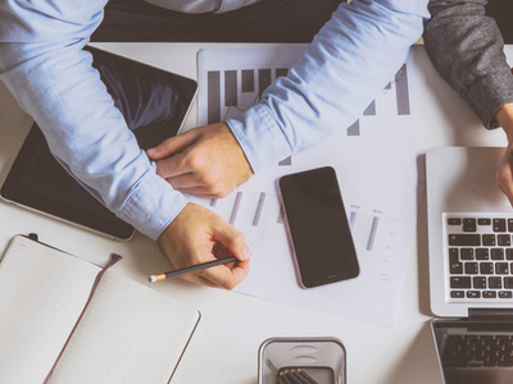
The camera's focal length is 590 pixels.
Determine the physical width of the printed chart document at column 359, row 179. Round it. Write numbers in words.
twenty-five centimetres
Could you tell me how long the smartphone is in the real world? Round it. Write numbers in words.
fourteen centimetres
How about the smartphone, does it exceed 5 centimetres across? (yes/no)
yes
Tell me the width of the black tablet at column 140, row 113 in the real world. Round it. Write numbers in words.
eighteen centimetres
